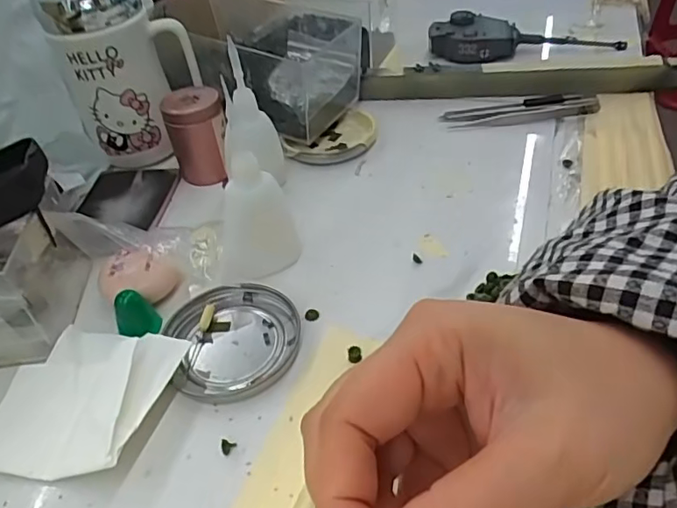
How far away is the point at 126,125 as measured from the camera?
1.450 ft

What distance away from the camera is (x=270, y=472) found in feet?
0.859

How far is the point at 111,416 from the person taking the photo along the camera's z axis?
26.3cm

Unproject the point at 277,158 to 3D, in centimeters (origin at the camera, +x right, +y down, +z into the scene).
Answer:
(-4.7, -7.4, 42.7)

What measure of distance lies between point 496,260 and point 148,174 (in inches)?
11.07

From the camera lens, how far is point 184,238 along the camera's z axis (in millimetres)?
358

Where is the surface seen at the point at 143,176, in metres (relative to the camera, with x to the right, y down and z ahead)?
(-0.158, -0.063, 0.450)

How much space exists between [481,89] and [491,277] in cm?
23.9

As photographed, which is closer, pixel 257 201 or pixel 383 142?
pixel 257 201

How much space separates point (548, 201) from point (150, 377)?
0.938 feet

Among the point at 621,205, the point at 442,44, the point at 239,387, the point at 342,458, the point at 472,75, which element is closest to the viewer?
the point at 342,458

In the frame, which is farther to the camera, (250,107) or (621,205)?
(250,107)

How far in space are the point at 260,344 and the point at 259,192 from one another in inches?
3.55

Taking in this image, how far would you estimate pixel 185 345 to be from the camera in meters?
0.308

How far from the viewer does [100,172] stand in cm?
46.3

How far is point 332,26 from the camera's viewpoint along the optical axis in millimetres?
474

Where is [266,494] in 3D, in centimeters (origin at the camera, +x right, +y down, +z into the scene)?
(-3.3, 11.0, 25.5)

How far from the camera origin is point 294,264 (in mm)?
361

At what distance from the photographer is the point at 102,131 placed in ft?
1.460

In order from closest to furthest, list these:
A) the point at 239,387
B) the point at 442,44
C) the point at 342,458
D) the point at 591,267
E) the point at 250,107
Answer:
the point at 342,458
the point at 591,267
the point at 239,387
the point at 250,107
the point at 442,44

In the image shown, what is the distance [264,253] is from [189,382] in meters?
0.093

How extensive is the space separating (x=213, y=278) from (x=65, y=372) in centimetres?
9.5
